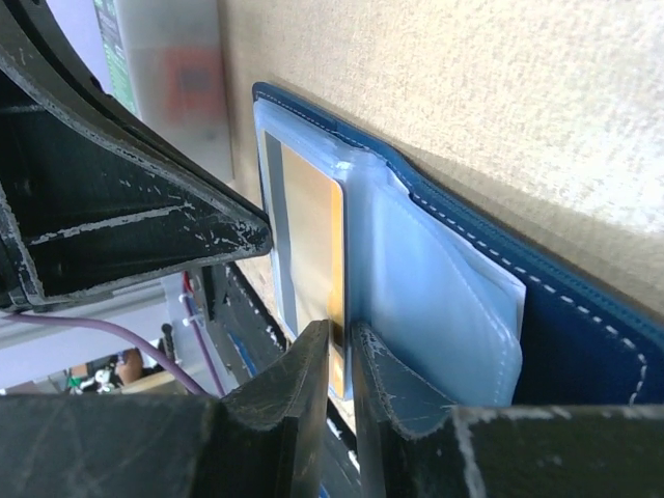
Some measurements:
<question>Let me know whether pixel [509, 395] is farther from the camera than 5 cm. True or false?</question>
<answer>true</answer>
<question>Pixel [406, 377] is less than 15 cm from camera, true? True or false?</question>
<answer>true</answer>
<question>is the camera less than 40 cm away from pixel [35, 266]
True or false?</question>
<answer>true</answer>
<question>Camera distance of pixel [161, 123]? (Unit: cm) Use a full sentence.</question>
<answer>Looking through the camera, pixel [161, 123] is about 21.3 cm away.</answer>
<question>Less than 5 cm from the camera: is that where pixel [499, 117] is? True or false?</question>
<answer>false</answer>
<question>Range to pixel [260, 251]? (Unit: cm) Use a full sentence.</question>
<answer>From the look of it, pixel [260, 251] is 17.4 cm from the camera.</answer>
